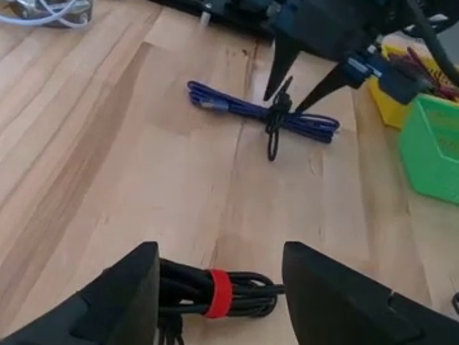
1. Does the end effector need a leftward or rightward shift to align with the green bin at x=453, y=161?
right
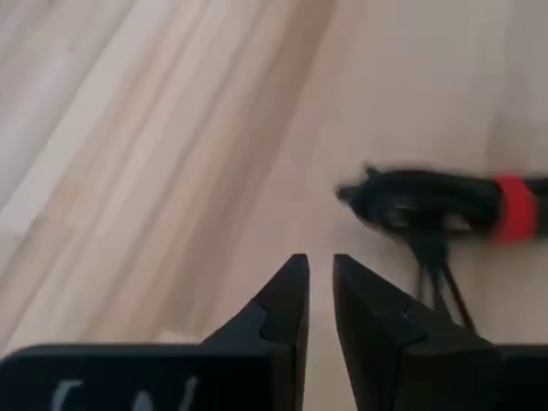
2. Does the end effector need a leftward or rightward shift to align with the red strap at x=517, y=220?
right
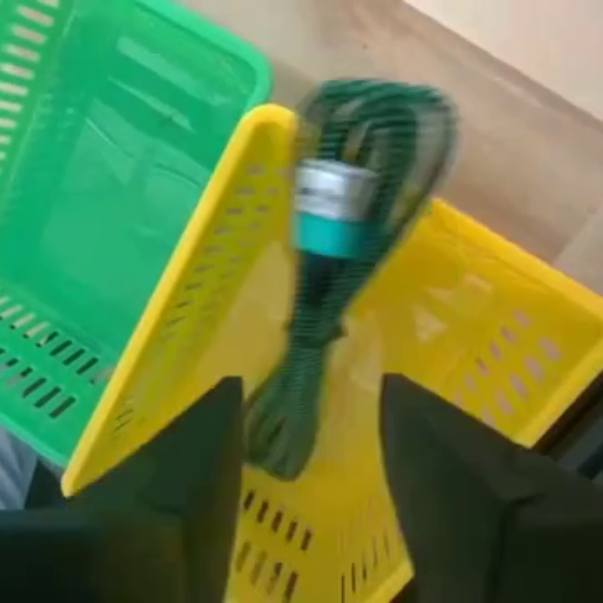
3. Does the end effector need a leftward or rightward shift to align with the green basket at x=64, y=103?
left
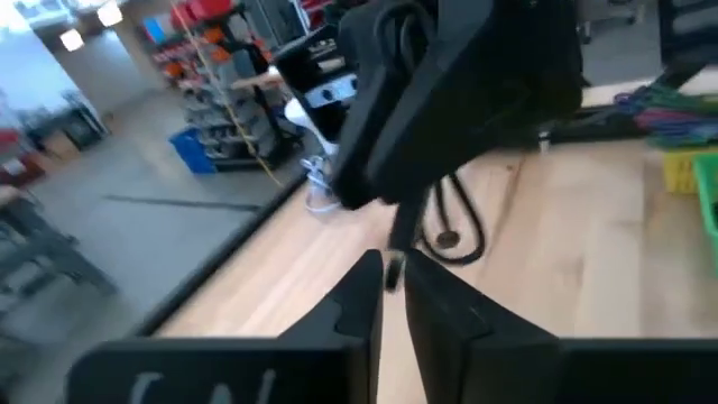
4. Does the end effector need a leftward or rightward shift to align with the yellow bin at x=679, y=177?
right
